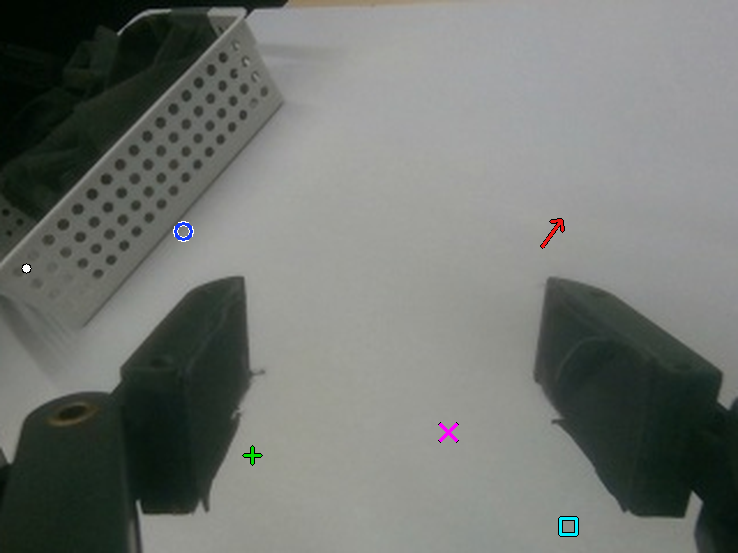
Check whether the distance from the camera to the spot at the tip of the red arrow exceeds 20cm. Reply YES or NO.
YES.

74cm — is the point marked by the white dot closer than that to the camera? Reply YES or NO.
YES.

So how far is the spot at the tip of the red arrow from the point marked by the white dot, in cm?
35.1cm.

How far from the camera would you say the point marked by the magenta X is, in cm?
23.8cm.

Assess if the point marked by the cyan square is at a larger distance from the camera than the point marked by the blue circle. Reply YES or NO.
NO.

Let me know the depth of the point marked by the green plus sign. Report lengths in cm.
27.1cm.

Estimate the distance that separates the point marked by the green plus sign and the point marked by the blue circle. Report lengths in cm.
21.4cm.

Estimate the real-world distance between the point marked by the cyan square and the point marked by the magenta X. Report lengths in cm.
6.1cm.

